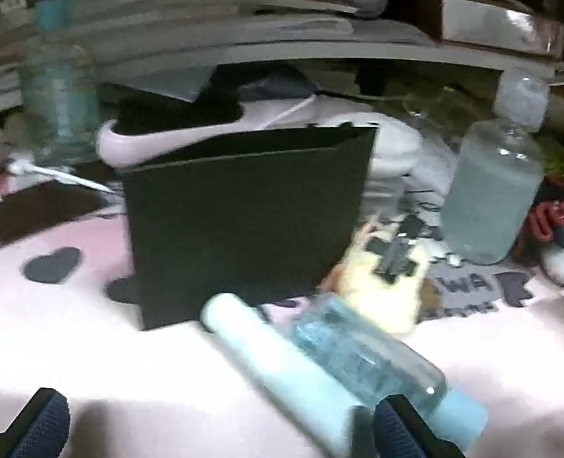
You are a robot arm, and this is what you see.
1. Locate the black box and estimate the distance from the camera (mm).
(244, 218), 134 mm
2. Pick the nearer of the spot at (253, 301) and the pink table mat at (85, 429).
pink table mat at (85, 429)
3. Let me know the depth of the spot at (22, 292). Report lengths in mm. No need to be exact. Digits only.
148
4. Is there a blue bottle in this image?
Yes.
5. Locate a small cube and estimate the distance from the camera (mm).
Not in this picture.
